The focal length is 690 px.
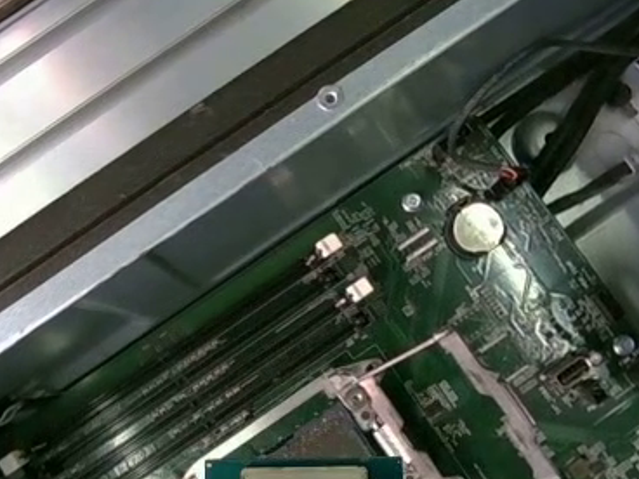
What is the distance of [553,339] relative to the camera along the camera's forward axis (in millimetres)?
279

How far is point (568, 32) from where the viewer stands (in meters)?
0.272

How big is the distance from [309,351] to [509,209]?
0.327 ft

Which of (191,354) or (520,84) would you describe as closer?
(191,354)

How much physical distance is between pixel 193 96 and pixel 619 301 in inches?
7.96

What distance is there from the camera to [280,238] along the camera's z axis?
0.902 ft

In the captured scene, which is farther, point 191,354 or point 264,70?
point 191,354

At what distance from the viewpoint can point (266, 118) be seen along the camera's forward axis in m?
0.135

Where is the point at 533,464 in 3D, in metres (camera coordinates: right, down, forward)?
(0.068, 0.071, 0.217)

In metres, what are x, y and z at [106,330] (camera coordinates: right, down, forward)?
(-0.076, 0.032, 0.238)

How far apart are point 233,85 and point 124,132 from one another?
0.181 metres

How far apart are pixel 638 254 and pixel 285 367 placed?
15.7 centimetres

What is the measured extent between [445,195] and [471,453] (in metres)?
0.104

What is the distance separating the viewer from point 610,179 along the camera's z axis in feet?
1.004

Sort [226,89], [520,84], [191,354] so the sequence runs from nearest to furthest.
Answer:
[226,89]
[191,354]
[520,84]

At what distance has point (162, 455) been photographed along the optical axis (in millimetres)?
265

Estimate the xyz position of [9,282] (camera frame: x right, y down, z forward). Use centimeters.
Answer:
(-6.0, 0.8, 12.9)

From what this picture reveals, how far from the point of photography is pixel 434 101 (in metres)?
0.228

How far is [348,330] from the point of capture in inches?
10.77

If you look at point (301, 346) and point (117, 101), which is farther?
point (117, 101)

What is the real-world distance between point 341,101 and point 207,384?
165 millimetres

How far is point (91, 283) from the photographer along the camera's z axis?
128 mm

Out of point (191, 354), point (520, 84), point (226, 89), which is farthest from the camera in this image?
point (520, 84)
